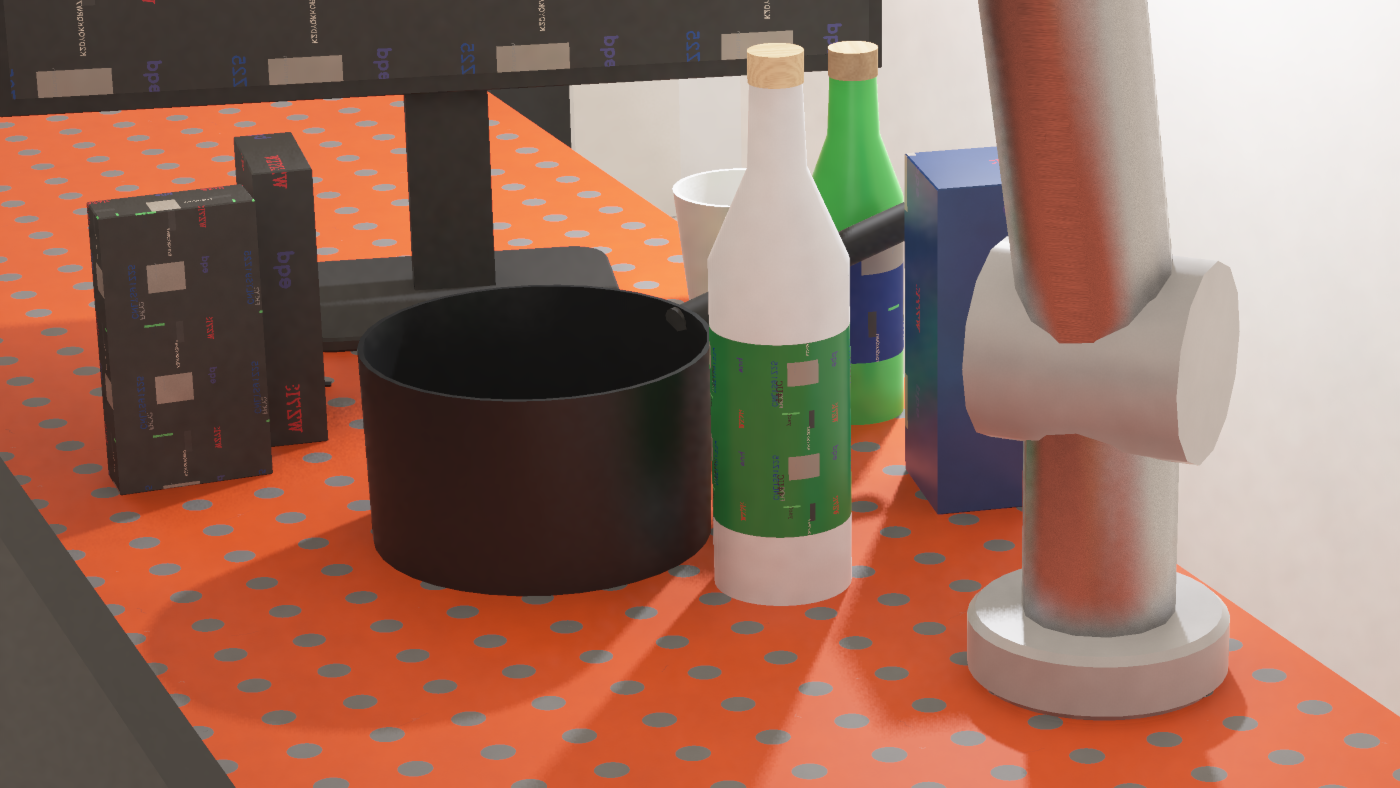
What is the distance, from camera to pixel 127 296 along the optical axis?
2.143 meters

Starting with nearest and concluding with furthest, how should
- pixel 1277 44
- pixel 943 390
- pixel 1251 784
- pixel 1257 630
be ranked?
1. pixel 1251 784
2. pixel 1257 630
3. pixel 943 390
4. pixel 1277 44

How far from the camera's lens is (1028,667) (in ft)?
6.104

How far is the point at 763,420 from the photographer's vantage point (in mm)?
1970

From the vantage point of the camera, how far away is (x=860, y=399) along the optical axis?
2.261 meters

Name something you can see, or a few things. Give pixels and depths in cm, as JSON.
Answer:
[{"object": "monitor", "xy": [415, 65], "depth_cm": 243.9}, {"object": "box", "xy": [180, 338], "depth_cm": 216.2}]

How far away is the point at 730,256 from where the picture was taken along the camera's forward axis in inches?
76.93

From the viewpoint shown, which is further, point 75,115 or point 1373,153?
point 75,115

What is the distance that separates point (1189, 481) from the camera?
2.696 metres

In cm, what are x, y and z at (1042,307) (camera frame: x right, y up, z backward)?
(16.8, 4.2, -181.0)

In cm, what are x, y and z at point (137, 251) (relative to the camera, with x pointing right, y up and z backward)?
(-32.6, 8.2, -213.7)

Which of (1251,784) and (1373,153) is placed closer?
(1251,784)

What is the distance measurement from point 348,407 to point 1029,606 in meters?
0.584

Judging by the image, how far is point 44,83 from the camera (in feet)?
7.905

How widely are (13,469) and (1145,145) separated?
80.0 centimetres

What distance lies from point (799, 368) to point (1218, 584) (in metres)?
0.803

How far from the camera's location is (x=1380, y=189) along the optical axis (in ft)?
7.869

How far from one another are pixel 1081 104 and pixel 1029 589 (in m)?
0.287
